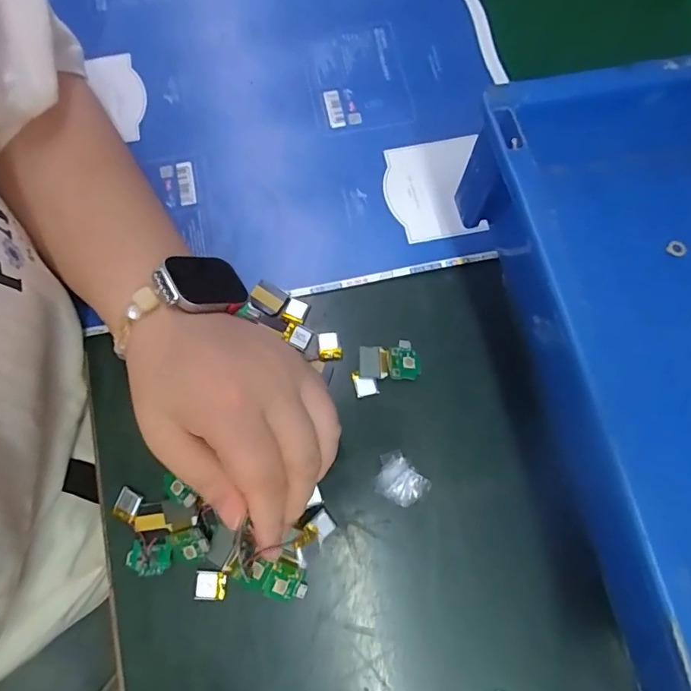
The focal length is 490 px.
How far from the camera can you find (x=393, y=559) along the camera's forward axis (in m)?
0.285

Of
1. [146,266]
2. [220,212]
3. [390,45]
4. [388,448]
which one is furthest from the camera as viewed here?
[390,45]

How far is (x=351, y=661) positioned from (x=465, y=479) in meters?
0.120

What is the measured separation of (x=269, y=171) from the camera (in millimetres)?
357

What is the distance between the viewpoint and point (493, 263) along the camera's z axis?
33.4 cm

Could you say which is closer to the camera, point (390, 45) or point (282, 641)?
point (282, 641)

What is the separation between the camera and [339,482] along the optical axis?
0.295 m

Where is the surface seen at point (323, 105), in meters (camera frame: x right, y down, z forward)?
(-0.017, -0.179, 0.366)

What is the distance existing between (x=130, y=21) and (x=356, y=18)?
17.9 centimetres

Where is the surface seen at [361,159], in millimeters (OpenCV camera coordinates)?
(11, -134, 355)

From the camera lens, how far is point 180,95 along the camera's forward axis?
0.368 m

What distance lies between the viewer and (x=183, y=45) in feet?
1.246

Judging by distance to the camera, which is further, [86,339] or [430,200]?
[430,200]

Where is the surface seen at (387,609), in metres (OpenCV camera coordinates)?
(0.024, 0.151, 0.279)

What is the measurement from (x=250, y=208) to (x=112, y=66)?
0.526 ft

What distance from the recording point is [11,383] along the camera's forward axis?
23.2cm

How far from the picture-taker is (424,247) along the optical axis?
336 mm

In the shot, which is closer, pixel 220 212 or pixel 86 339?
pixel 86 339

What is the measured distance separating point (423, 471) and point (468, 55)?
1.040 feet

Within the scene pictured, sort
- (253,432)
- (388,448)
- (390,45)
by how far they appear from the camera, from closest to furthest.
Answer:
1. (253,432)
2. (388,448)
3. (390,45)

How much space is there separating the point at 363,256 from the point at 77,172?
177 millimetres

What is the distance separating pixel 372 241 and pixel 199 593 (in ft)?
0.800

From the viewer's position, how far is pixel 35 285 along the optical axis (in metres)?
0.243
